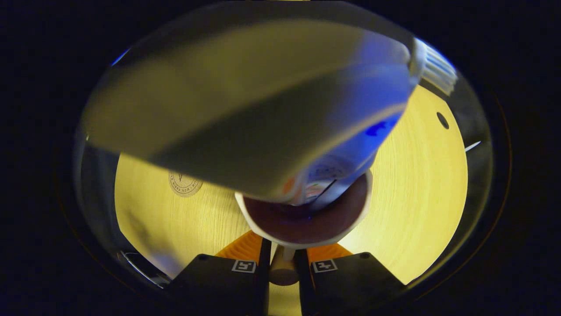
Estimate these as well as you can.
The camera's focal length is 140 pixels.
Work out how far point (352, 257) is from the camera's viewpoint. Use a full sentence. In camera coordinates, point (352, 257) has a depth of 6.1 centimeters.
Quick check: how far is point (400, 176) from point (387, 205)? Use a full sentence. The distance separating point (400, 176) and point (387, 205) is roughly 5.9 centimeters.
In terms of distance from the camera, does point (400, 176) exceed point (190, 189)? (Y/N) N
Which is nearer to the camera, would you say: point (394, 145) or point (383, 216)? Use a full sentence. Depth-wise, of point (394, 145) and point (383, 216), the nearer is point (383, 216).
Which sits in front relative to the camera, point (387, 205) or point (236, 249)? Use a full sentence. From the camera's viewpoint, the closer of point (387, 205) and point (236, 249) is point (236, 249).
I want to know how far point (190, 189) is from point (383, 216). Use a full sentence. Point (190, 189) and point (383, 216) are 31.8 centimeters apart.
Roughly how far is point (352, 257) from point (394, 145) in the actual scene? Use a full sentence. In the real scene, point (352, 257) and point (394, 145) are separated by 21.4 centimeters, point to point.
